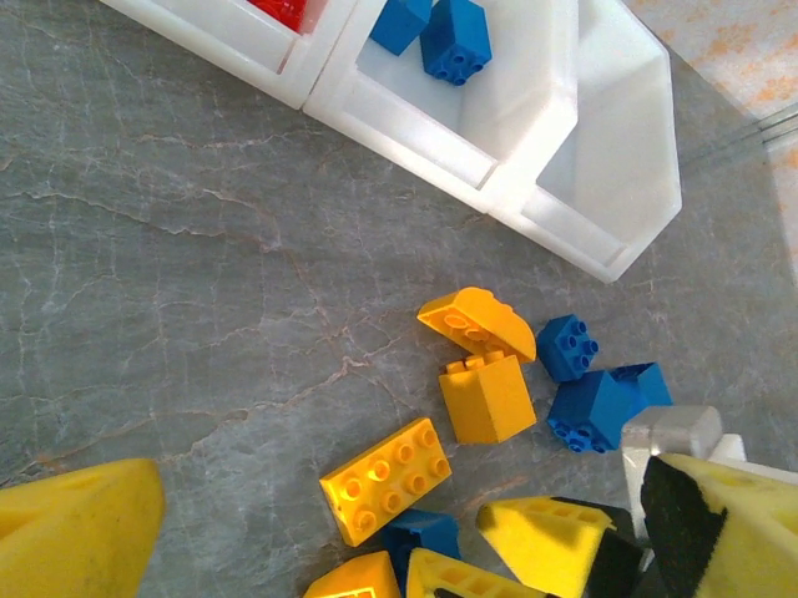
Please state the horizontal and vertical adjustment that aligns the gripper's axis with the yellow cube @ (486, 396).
44 mm right; 79 mm down
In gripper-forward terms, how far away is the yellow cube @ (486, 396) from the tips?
132 mm
